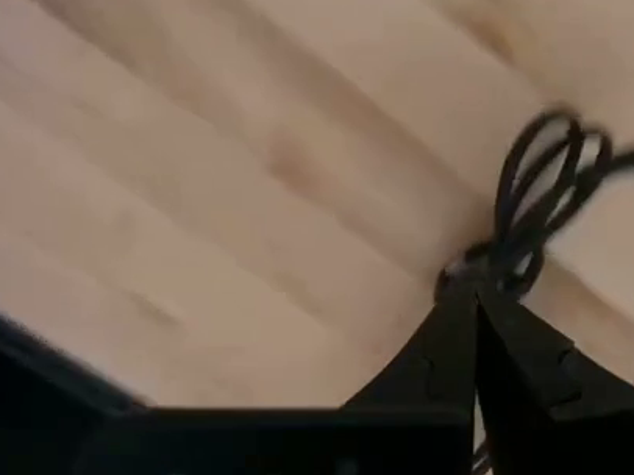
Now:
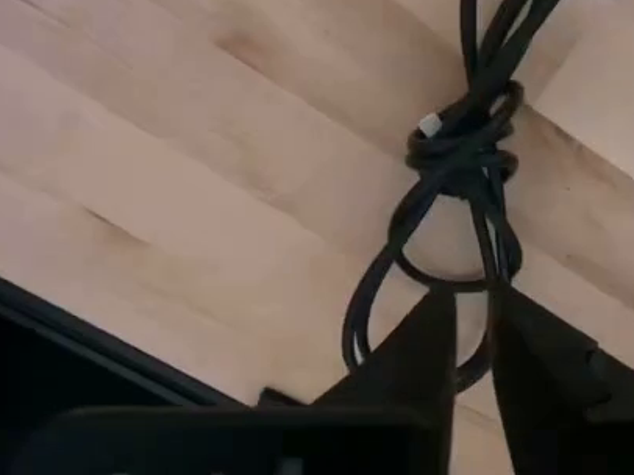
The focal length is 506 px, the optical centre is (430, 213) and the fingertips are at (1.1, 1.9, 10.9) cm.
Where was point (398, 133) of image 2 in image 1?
[425, 261]
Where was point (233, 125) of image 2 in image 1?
[275, 239]
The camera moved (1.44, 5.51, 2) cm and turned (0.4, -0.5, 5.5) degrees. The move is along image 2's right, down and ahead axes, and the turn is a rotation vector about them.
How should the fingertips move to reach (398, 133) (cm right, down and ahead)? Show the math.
Same point in image 1: (425, 261)
Lens distortion: small
Corrected for the turn = (425, 261) rotated by (-0.4, 0.5, -5.5) degrees = (434, 265)
Shift in y = 265 - 133 = 132 px
Pixels from centre = 265 - 213 = 52 px
Depth = (focal length × move down - pixels from centre × move ahead) / shift = (506 × 5.51 - 52 × 2) / 132 = (2788.06 - 104) / 132 = 2684.06 / 132 = 20.3 cm
Right of the camera = (x - centre x) × depth / focal length = (398 - 430) × 20.3 / 506 = -1.3 cm
Down from the camera = (y - centre y) × depth / focal length = (133 - 213) × 20.3 / 506 = -3.2 cm
From the fingertips = (right, down, depth) - fingertips = (-1.3, -3.2, 20.3) - (1.1, 1.9, 10.9) = (-2.4, -5.1, 9.4) cm
If I closed now, would that point be between the fingertips? no
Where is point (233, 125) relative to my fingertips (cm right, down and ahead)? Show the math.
Same point in image 1: (275, 239)
Lens distortion: small
Corrected for the turn = (275, 239) rotated by (-0.4, 0.5, -5.5) degrees = (283, 257)
Shift in y = 257 - 125 = 132 px
Pixels from centre = 257 - 213 = 44 px
Depth = (focal length × move down - pixels from centre × move ahead) / shift = (506 × 5.51 - 44 × 2) / 132 = (2788.06 - 88) / 132 = 2700.06 / 132 = 20.5 cm
Right of the camera = (x - centre x) × depth / focal length = (233 - 430) × 20.5 / 506 = -8.0 cm
Down from the camera = (y - centre y) × depth / focal length = (125 - 213) × 20.5 / 506 = -3.6 cm
From the fingertips = (right, down, depth) - fingertips = (-8.0, -3.6, 20.5) - (1.1, 1.9, 10.9) = (-9.1, -5.5, 9.6) cm
If I closed now, would that point be between the fingertips? no
